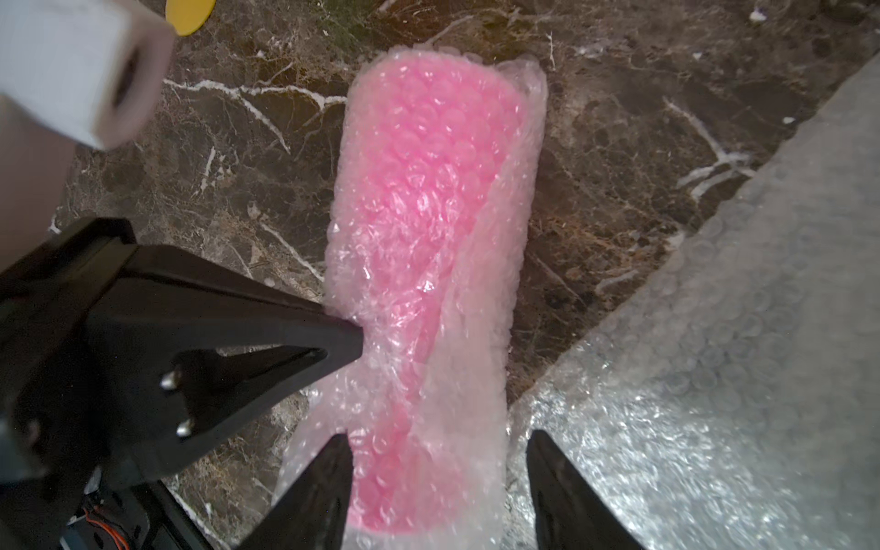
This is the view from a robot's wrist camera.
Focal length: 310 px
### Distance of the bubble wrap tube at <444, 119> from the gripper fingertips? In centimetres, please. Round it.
12 cm

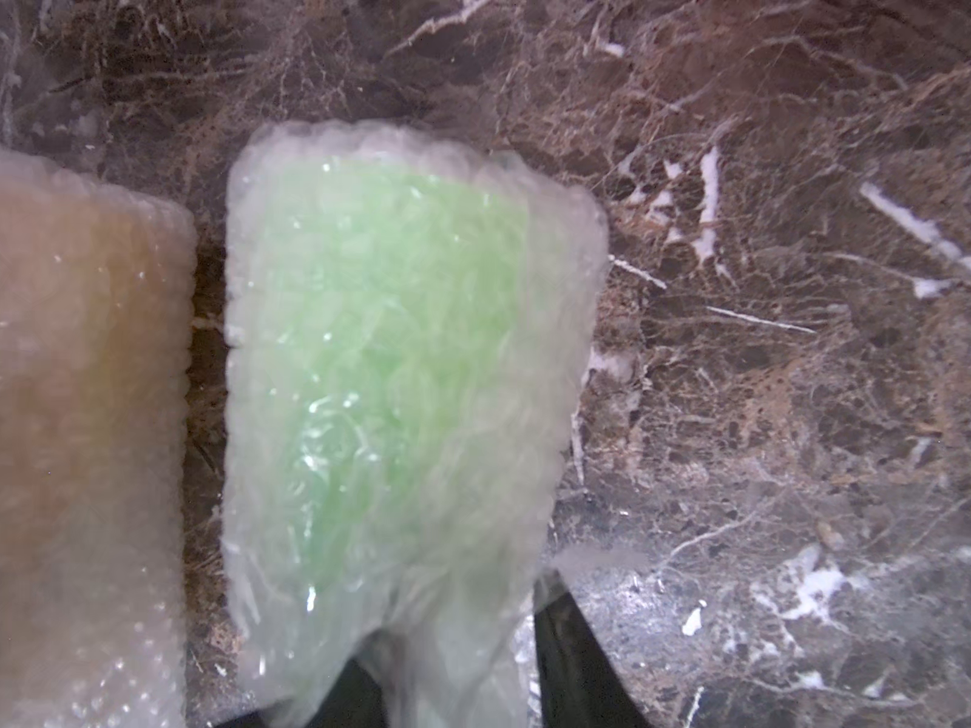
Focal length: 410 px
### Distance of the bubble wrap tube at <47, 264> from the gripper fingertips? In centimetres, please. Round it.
14 cm

